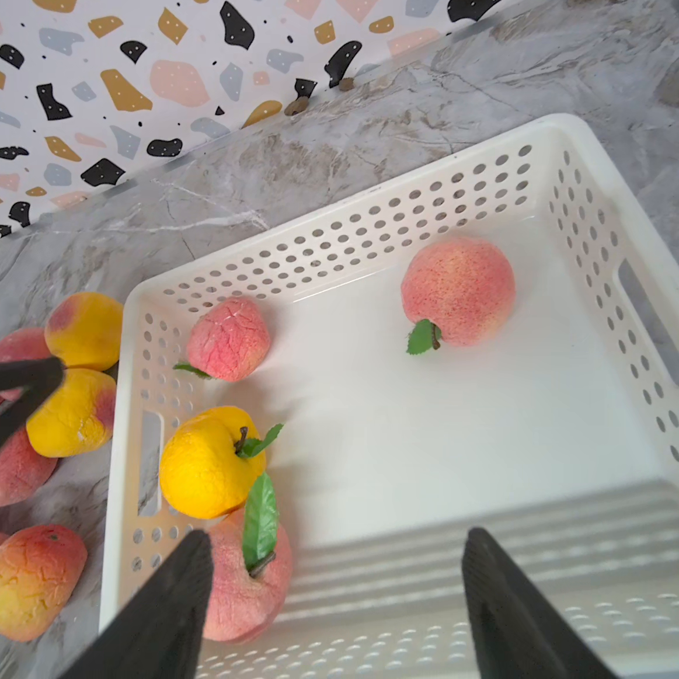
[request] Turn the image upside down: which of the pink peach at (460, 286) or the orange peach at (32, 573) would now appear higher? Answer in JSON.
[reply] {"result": "the orange peach"}
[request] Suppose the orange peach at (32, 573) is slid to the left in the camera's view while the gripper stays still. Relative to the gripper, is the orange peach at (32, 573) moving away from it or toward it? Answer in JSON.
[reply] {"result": "away from it"}
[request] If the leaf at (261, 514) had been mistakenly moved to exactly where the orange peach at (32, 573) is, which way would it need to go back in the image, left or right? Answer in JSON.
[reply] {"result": "right"}
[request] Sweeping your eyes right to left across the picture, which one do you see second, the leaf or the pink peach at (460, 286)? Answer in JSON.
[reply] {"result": "the leaf"}
